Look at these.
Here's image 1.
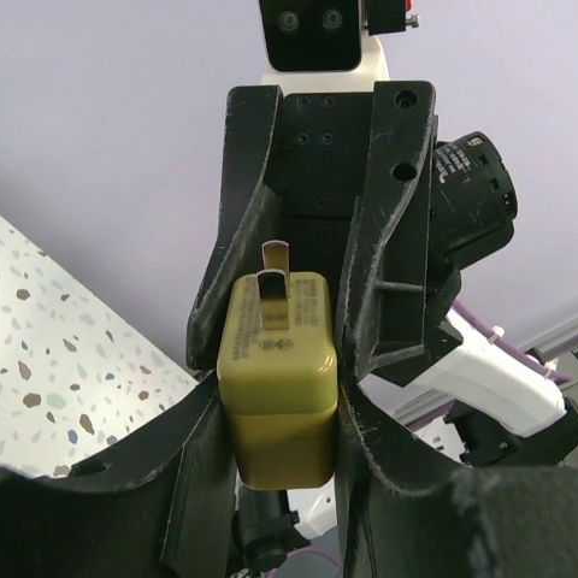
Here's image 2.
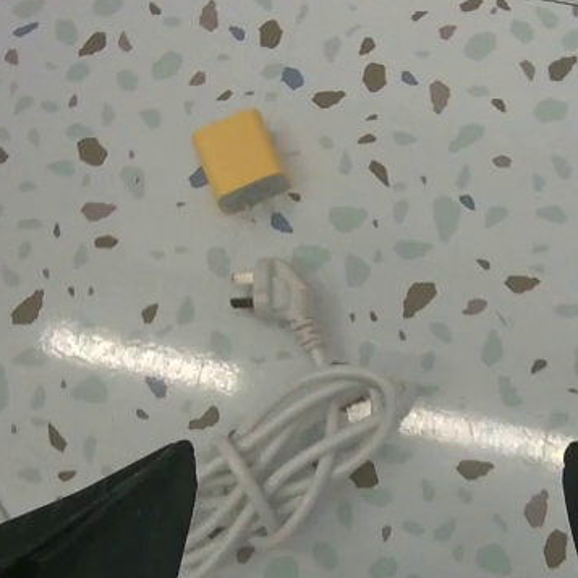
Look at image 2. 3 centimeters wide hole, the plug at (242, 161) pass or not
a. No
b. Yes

a.

